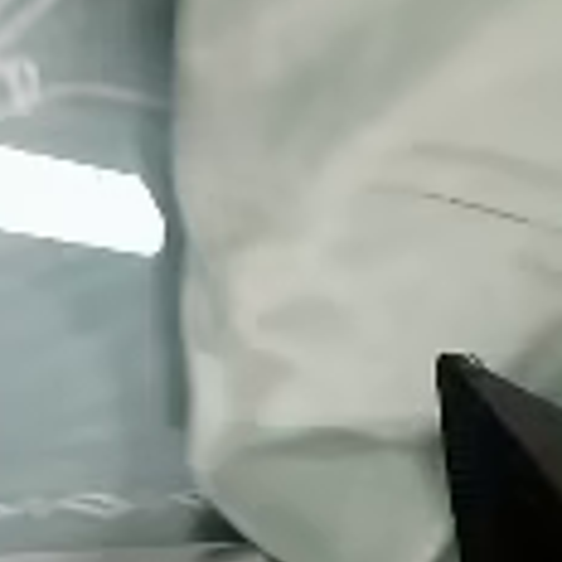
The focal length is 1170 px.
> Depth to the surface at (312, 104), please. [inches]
I'd say 9 inches.
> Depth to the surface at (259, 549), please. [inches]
I'd say 14 inches.
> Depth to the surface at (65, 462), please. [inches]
I'd say 11 inches.
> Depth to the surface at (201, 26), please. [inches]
I'd say 8 inches.
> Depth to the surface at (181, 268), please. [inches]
I'd say 10 inches.
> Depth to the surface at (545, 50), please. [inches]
I'd say 10 inches.
